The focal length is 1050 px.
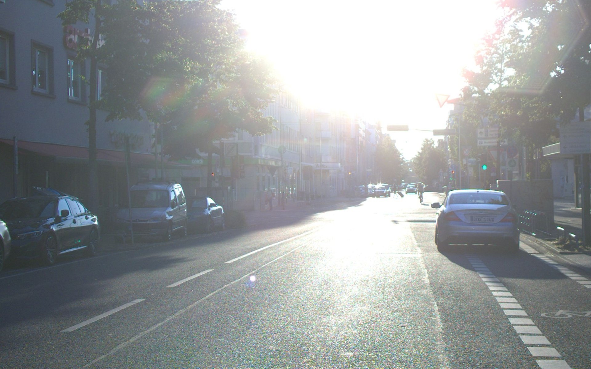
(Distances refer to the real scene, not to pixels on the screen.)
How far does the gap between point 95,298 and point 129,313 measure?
95.6 inches

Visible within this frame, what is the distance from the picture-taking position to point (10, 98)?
30.6 meters

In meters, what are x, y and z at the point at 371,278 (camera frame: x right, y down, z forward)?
(1.37, 1.70, 18.56)

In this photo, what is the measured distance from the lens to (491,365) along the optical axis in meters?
9.59

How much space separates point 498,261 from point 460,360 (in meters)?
14.5

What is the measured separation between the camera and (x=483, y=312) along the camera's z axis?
1354cm

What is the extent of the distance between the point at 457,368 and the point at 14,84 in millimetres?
24902

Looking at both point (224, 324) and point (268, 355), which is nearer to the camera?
point (268, 355)

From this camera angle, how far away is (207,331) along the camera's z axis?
38.1 feet

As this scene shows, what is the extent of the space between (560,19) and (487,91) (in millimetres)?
20646

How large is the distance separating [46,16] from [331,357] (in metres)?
26.1

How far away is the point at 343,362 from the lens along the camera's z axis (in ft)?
31.6

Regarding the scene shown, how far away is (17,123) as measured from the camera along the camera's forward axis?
31.1 m

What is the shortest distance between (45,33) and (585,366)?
88.2ft

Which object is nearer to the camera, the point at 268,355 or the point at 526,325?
the point at 268,355

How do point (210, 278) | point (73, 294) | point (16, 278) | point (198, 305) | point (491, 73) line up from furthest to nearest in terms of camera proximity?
1. point (491, 73)
2. point (16, 278)
3. point (210, 278)
4. point (73, 294)
5. point (198, 305)

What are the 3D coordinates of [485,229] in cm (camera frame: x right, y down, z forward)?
(420, 106, 2308)

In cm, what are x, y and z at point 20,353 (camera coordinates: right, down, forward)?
(-268, 169, 1036)

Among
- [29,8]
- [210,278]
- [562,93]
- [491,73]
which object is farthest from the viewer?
[491,73]

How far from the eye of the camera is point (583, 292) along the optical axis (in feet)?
54.4

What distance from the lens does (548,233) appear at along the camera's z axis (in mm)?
33245

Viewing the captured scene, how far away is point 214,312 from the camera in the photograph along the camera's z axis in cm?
1321

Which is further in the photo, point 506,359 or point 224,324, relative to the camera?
point 224,324
